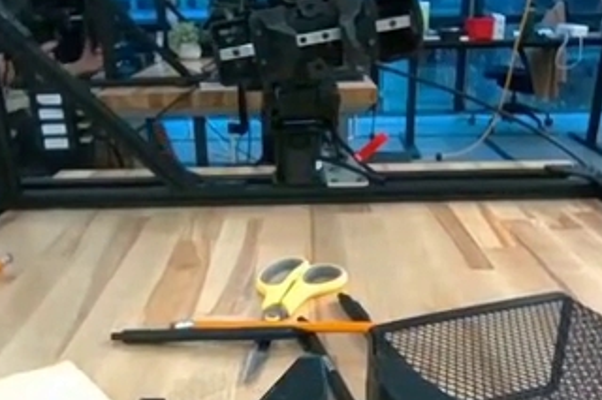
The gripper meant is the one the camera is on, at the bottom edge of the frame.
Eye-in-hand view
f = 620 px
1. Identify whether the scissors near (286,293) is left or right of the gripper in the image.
left
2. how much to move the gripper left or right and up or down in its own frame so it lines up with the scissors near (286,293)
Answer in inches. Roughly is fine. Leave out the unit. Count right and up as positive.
-1, -5
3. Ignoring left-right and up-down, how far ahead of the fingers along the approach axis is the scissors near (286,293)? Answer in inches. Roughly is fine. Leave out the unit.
14
